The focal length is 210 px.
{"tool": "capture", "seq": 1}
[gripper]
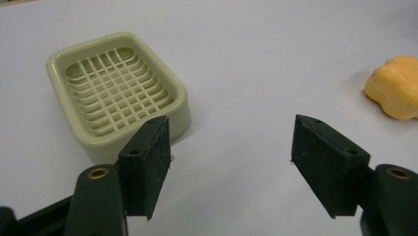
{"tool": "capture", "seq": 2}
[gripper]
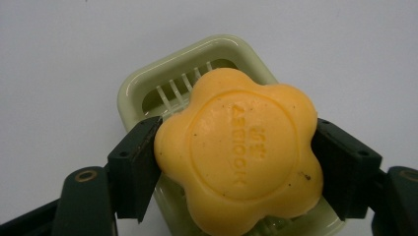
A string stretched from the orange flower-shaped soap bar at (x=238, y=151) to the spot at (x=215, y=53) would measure 9 cm.
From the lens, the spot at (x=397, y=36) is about 16 cm away.
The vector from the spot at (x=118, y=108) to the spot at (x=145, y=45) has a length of 7 cm.
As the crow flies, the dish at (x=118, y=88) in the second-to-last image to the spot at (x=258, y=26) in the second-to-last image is 20 cm.
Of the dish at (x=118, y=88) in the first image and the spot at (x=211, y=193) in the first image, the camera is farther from the dish at (x=118, y=88) in the first image.
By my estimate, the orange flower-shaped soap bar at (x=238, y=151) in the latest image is 6 cm from the camera.
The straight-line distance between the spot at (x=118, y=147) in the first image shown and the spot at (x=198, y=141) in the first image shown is 6 cm.
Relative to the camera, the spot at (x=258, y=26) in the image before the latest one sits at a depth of 29 cm.
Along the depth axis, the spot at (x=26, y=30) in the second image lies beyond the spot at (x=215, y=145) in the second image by 11 cm.
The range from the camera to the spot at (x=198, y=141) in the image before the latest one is 18 cm.
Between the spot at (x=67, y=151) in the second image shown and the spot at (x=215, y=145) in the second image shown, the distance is 13 cm.
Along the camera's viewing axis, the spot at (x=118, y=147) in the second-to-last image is 14 cm out.
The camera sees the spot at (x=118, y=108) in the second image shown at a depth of 12 cm.
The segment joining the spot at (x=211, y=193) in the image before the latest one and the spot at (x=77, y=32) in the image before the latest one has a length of 26 cm.
